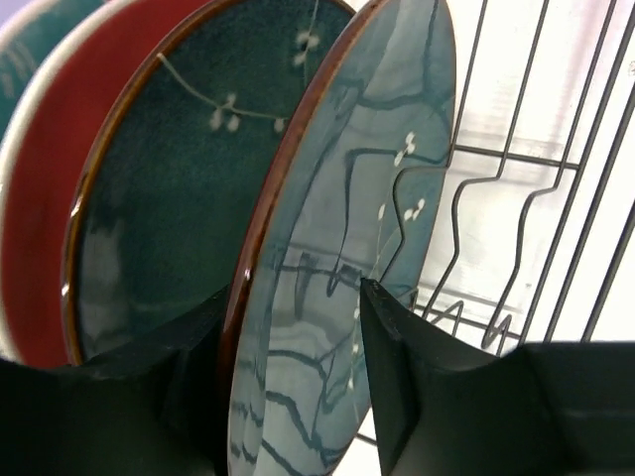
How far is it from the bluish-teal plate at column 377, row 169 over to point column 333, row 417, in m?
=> They're about 0.118 meters apart.
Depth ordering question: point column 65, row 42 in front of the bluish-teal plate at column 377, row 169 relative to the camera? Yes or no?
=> yes
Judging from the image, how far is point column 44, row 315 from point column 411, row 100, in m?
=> 0.161 meters
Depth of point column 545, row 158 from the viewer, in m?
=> Roughly 0.235 meters from the viewpoint.
